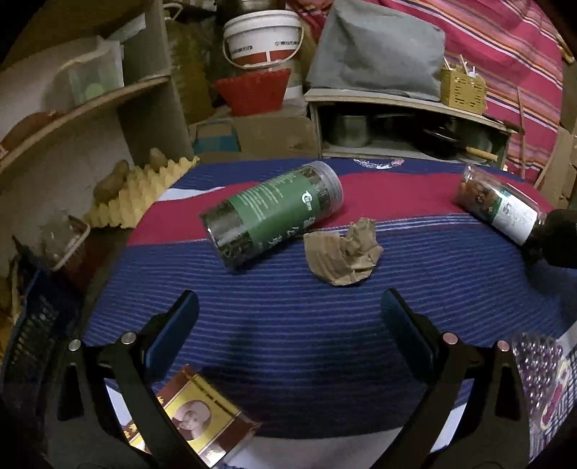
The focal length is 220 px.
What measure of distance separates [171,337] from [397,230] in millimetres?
210

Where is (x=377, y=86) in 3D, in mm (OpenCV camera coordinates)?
(296, -481, 589)

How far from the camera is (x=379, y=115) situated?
67.2 centimetres

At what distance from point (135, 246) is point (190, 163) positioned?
15.80 inches

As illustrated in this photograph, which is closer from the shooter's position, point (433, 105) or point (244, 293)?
point (244, 293)

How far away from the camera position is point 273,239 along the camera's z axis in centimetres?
18.5

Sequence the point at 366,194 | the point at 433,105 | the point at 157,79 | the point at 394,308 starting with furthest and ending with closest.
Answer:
the point at 433,105, the point at 157,79, the point at 366,194, the point at 394,308

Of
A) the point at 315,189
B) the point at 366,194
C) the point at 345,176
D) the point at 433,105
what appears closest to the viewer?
the point at 315,189

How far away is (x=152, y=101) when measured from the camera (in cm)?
46.9

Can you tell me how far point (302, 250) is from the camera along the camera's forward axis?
8.01 inches

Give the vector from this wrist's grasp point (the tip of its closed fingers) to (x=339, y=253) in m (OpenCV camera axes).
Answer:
(0.037, -0.018, 0.029)

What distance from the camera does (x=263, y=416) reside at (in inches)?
3.98

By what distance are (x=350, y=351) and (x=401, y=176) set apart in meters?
0.229

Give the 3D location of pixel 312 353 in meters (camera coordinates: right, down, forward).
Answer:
(0.016, 0.082, 0.132)

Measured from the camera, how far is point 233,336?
0.481ft

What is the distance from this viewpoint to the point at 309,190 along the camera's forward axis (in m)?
0.195

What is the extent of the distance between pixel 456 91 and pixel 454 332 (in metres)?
0.751

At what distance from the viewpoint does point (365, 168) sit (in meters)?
0.285

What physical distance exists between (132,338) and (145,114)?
68.7 cm

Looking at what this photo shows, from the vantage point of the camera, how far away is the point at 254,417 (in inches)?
3.97

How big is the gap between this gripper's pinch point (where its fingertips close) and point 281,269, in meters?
0.059

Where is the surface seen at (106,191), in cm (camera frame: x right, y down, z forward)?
(-48.5, -10.3, 44.0)

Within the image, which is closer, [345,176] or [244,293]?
[244,293]

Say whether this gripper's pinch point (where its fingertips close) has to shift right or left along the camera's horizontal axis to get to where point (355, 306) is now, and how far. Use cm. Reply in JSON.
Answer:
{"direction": "right", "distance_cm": 5.0}

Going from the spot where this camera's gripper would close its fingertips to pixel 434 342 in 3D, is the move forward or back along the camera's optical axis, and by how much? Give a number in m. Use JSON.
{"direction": "back", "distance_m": 0.069}

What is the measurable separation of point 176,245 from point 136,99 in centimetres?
58.2

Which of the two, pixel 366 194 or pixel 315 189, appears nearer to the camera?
pixel 315 189
